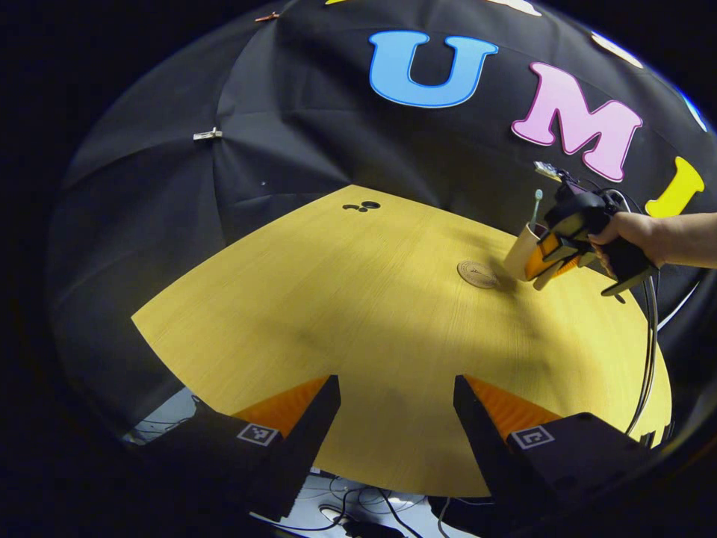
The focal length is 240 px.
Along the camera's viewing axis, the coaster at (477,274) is 44.3 cm out.
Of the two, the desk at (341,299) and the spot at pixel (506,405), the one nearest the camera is the spot at pixel (506,405).
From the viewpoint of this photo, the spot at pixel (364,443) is 17.3 cm away.
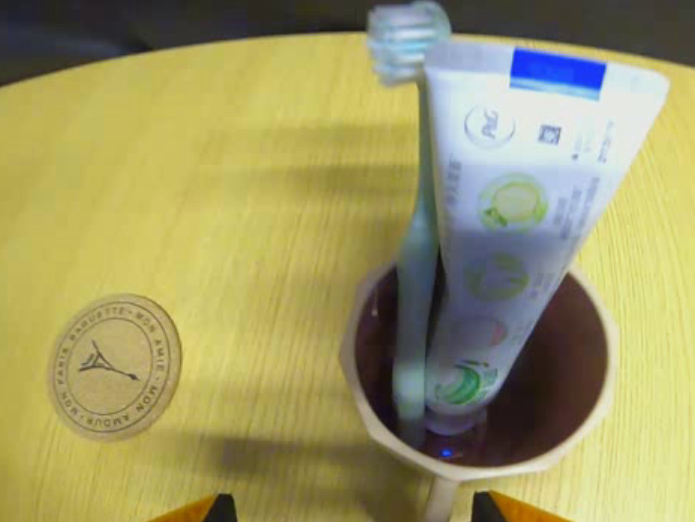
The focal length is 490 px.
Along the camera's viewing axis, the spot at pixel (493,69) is 8.6 cm out.
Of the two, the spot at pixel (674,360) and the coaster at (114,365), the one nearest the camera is the spot at pixel (674,360).
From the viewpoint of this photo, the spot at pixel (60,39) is 36.2 cm away.
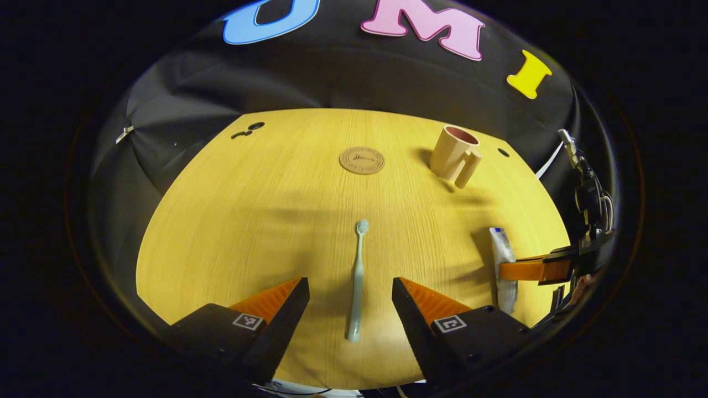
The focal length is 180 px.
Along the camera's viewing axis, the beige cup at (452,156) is 27.9 cm out.
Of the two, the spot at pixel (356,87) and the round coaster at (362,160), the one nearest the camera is the round coaster at (362,160).
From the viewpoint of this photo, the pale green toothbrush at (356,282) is 18.5 cm away.
